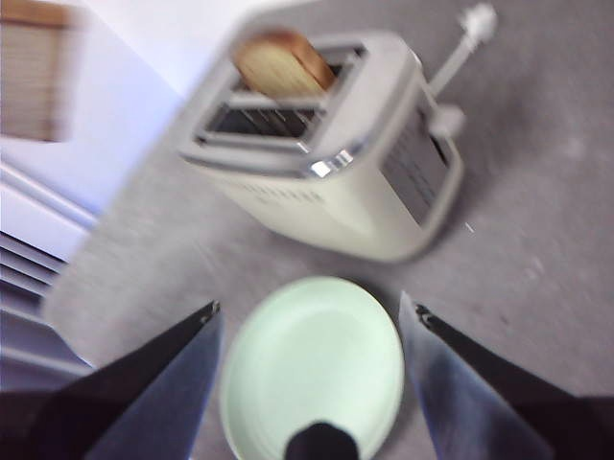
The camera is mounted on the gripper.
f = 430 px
Can you tell how far the toaster at column 327, row 145 is from the camera (m)? A rough figure will do. Just the number.
0.33
What's the camera depth reading for the plate at column 317, row 364 (m)? A rough figure will do. Just the number.
0.43
Need depth of the surface at column 499, row 398 from the camera. (in m) A rough figure will do. Just the number.
0.08
Quick one: the surface at column 212, row 195 or the surface at column 129, row 392, which is farther out from the camera?
surface at column 212, row 195
Tell me the distance from the camera to the surface at column 193, row 124. (in m) A rough figure will do. Just the number.
0.46
What is the depth value of the surface at column 404, row 177 (m)? A rough figure will do. Just the number.
0.37
